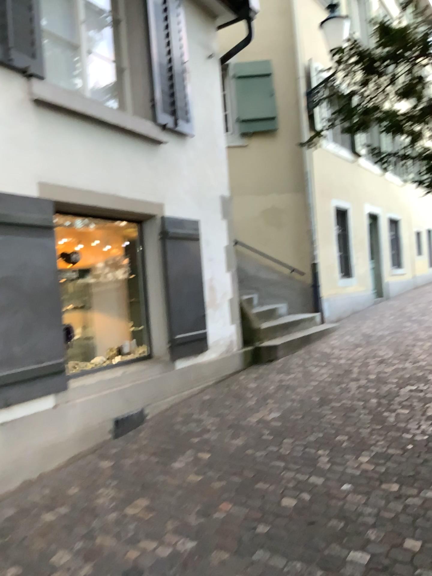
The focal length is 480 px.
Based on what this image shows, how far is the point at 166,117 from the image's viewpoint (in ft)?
16.1

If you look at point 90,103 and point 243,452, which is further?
point 90,103

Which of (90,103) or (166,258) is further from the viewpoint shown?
(166,258)

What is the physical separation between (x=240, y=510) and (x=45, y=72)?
3746mm

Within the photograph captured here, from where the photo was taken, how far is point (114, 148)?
4.35m

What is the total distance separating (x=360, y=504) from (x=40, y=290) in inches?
99.6

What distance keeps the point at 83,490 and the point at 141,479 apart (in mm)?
381

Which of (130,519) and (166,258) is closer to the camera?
(130,519)

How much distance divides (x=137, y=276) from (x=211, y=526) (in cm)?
272

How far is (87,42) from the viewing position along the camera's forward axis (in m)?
4.39

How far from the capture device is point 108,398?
4020 mm

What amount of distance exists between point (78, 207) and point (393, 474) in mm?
3099

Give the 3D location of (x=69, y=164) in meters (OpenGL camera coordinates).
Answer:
(-1.17, 0.94, -3.88)

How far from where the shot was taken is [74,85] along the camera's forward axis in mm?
4348

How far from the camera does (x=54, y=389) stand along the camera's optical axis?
139 inches

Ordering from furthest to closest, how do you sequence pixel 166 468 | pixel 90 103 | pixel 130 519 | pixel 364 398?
pixel 364 398 → pixel 90 103 → pixel 166 468 → pixel 130 519

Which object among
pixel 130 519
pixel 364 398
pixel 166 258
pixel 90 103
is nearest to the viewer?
pixel 130 519

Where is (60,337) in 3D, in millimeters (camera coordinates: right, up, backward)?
(-1162, -420, -3631)

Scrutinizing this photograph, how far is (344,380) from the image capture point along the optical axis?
495 cm

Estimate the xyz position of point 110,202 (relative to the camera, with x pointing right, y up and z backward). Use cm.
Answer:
(-93, 70, -427)

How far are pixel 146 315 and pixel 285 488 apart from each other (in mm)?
2340

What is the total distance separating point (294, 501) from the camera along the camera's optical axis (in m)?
2.79

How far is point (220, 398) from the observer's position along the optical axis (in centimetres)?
488
